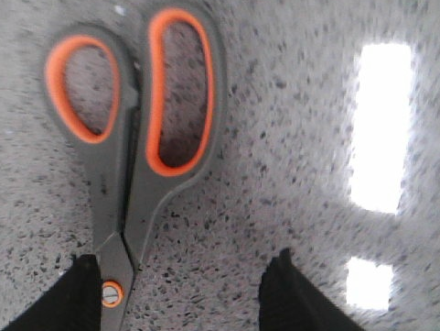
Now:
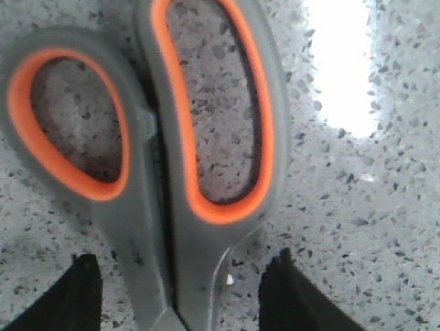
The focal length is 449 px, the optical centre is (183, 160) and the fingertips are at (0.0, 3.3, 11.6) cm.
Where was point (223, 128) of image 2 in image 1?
[184, 115]
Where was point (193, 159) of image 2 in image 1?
[157, 129]
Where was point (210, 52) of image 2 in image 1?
[187, 63]
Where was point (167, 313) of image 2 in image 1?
[115, 236]
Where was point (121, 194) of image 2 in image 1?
[103, 141]
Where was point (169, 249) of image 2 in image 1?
[127, 190]
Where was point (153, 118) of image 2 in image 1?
[136, 95]
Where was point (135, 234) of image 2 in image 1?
[106, 171]
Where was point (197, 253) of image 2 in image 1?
[144, 194]
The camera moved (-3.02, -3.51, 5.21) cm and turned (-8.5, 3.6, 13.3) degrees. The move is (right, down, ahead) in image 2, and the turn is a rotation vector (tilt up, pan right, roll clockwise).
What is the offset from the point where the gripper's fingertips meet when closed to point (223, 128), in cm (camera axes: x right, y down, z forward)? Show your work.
In image 1: (184, 115)
Lens distortion: small
Without the rotation = (184, 115) rotated by (8.5, -3.6, -13.3) degrees = (137, 51)
Disparity in x = 137 − 223 = -86 px
Pixels from centre = 137 − 183 = -46 px
Depth = (focal length × move right − pixels from centre × move ahead) ÷ disparity = (449 × (-3.02) − (-46) × 5.21) ÷ (-86) = (-1355.98 − (-239.66)) ÷ (-86) = -1116.32 ÷ (-86) = 13.0 cm
Right of the camera = (x − centre x) × depth ÷ focal length = (223 − 183) × 13.0 ÷ 449 = 1.2 cm
Down from the camera = (y − centre y) × depth ÷ focal length = (128 − 160) × 13.0 ÷ 449 = -0.9 cm
From the fingertips = (right, down, depth) − fingertips = (1.2, -0.9, 13.0) − (0.0, 3.3, 11.6) = (1.2, -4.2, 1.4) cm
Would closing now pinch that exact spot? no
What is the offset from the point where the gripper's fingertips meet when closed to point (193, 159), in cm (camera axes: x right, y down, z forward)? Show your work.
In image 1: (157, 129)
Lens distortion: small
Without the rotation = (157, 129) rotated by (8.5, -3.6, -13.3) degrees = (113, 71)
Disparity in y = 71 − 159 = -88 px
Pixels from centre = 71 − 160 = -89 px
Depth = (focal length × move down − pixels from centre × move ahead) ÷ disparity = (449 × (-3.51) − (-89) × 5.21) ÷ (-88) = (-1575.99 − (-463.69)) ÷ (-88) = -1112.3 ÷ (-88) = 12.6 cm
Right of the camera = (x − centre x) × depth ÷ focal length = (193 − 183) × 12.6 ÷ 449 = 0.3 cm
Down from the camera = (y − centre y) × depth ÷ focal length = (159 − 160) × 12.6 ÷ 449 = 0.0 cm
From the fingertips = (right, down, depth) − fingertips = (0.3, 0.0, 12.6) − (0.0, 3.3, 11.6) = (0.3, -3.3, 1.0) cm
Would closing now pinch that exact spot? no
